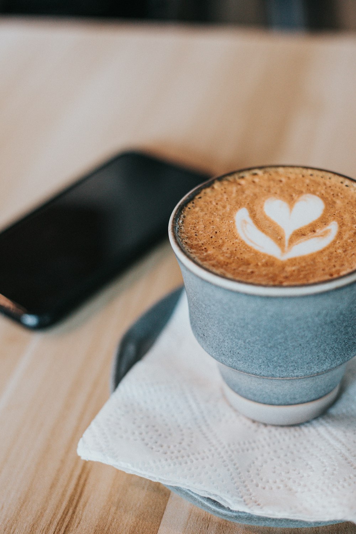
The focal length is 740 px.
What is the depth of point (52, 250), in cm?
41.1
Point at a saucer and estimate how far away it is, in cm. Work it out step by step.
Pixel: (133, 355)
Opposite edges: (133, 325), (251, 524)
Apparent size = √((251 - 133)² + (524 - 325)²) = 231 px
Real size ≈ 11.5 cm
Distance from the camera = focal length × real size / apparent size = 740 × 11.5 / 231 = 36.8 cm
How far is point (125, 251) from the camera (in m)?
0.416
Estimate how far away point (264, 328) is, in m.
0.284
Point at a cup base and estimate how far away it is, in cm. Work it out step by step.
Pixel: (280, 410)
Opposite edges: (229, 402), (326, 409)
Apparent size = √((326 - 229)² + (409 - 402)²) = 97 px
Real size ≈ 4.3 cm
Distance from the camera = focal length × real size / apparent size = 740 × 4.3 / 97 = 32.8 cm
